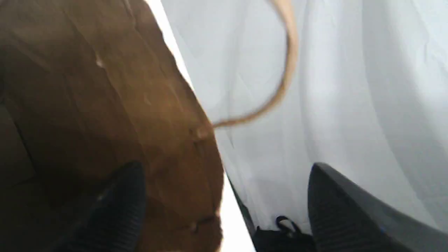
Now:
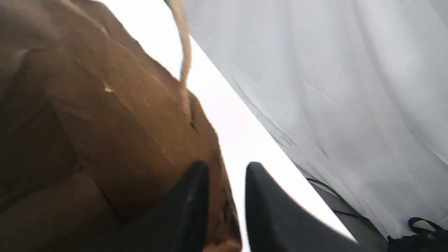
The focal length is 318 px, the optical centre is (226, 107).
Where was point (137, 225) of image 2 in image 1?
on the gripper
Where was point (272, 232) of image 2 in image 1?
on the gripper
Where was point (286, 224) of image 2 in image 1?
on the gripper
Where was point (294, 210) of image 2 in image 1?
on the gripper
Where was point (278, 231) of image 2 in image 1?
on the gripper
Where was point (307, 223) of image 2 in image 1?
on the gripper
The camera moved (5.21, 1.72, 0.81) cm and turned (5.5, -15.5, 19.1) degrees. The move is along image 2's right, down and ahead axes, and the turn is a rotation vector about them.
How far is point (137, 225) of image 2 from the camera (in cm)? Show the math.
Match in image 1: it moves with the camera, so can't triangulate
Depth by eye ≈ 7.2 cm
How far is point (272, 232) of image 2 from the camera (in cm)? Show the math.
Match in image 1: it moves with the camera, so can't triangulate
Depth by eye ≈ 7.0 cm
